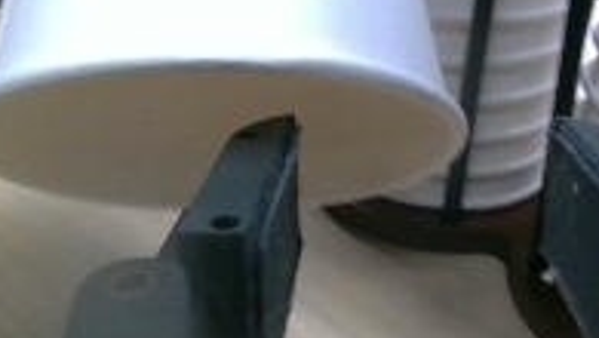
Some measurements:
Point [47, 314] lies at roughly 22 cm from the camera.
Of point [483, 241] and point [201, 235], the more distant from the viewpoint is point [483, 241].
Point [207, 305] is at a depth of 7 cm.
Point [351, 318] sits 21 cm from the camera.
Looking at point [572, 161] and point [32, 198], the one further back is point [32, 198].
Measured in 3D, the distance from point [483, 241] to point [201, 235] is 18 cm.
The vector from point [32, 198] to point [47, 314] has a length of 7 cm.
The straight-line distance between point [351, 318] and point [207, 305] is 14 cm.
